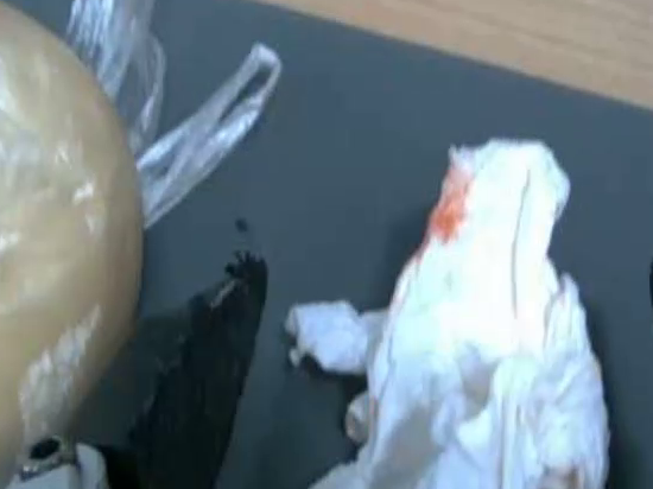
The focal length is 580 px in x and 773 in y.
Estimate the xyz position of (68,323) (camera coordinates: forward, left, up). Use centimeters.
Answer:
(11.4, 4.6, -1.1)

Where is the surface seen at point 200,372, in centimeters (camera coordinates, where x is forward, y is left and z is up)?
(10.6, 2.2, -1.7)

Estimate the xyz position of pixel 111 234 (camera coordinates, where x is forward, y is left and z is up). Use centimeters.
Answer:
(12.3, 4.2, 0.1)

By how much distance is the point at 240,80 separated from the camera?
0.18 m

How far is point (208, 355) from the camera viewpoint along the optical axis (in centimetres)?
10.9

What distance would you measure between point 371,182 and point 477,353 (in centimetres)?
6.3

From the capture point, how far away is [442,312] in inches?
4.26

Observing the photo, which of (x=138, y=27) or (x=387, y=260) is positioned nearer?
(x=387, y=260)

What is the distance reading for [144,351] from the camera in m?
0.10

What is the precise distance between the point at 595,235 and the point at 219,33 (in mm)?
123

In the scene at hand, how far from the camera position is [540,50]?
0.19 m

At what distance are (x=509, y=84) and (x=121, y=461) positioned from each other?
5.49 inches

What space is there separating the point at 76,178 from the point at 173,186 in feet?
0.14

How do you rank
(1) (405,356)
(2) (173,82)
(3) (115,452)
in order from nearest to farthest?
(3) (115,452), (1) (405,356), (2) (173,82)

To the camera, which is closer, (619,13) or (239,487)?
(239,487)

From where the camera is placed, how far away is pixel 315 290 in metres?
0.14

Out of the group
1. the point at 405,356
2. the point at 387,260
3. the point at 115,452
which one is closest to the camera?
the point at 115,452

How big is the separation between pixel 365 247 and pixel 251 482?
5.2 centimetres

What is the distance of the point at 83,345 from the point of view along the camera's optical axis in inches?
4.62

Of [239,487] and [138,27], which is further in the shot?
[138,27]

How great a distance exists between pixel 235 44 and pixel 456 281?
0.11 meters

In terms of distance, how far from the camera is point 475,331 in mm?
106

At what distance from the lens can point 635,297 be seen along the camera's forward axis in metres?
0.14
